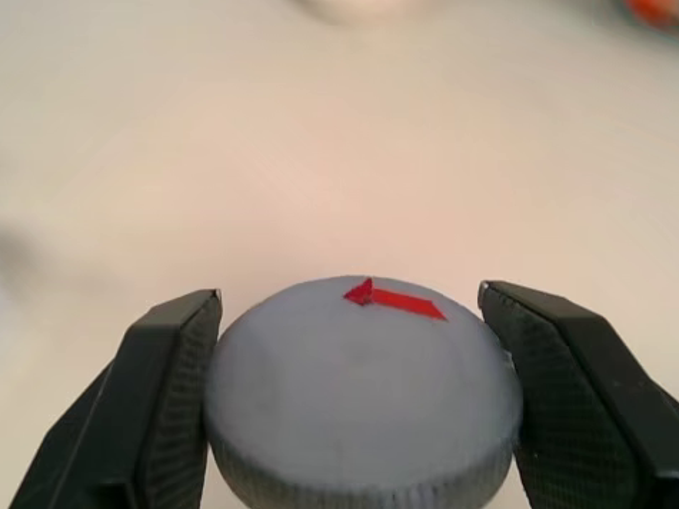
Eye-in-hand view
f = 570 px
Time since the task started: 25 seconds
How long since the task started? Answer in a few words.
25 seconds
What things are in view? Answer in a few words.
grey lid, red arrow, black gripper fingers, pale surface
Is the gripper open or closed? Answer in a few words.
closed around an object
Distance between the point at <539, 296> and the lid at <359, 406> please
[meters] Just the number.
0.03
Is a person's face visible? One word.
No
